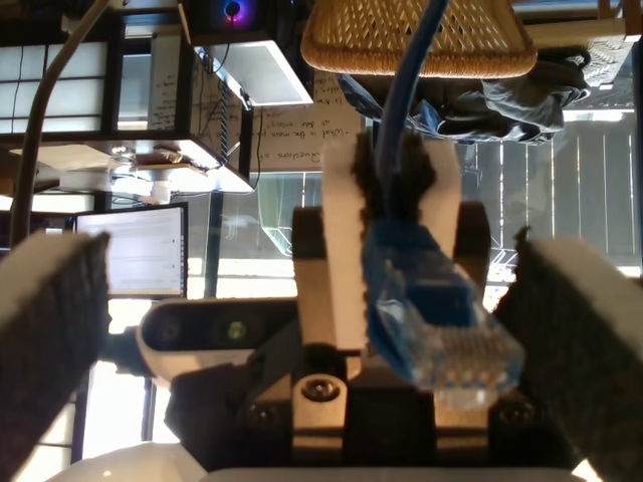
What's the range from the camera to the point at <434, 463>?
0.132 meters.
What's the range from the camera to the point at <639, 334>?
0.094 meters.
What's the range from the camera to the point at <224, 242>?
2.806 meters.
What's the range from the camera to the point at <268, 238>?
2.852 meters.
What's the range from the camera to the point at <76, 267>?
0.105 meters.
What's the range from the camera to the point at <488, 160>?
3.009 meters.
